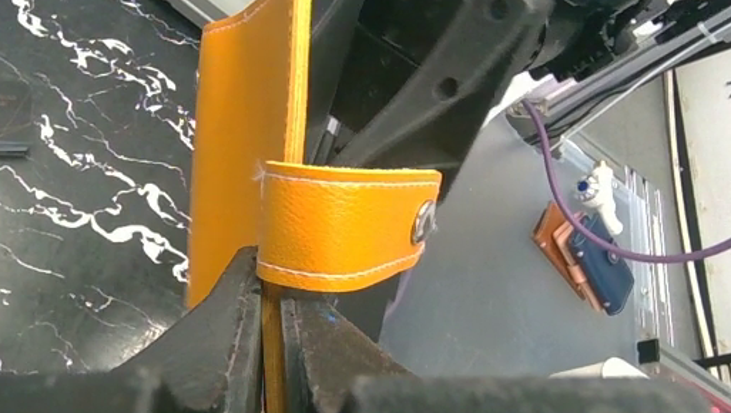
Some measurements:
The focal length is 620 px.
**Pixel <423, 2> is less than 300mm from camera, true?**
yes

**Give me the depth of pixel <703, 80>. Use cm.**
~316.3cm

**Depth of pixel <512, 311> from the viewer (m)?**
~0.728m

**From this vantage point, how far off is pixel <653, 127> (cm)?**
~294.7cm

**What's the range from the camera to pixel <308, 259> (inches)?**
~4.2in

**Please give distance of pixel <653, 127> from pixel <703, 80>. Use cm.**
~46.2cm

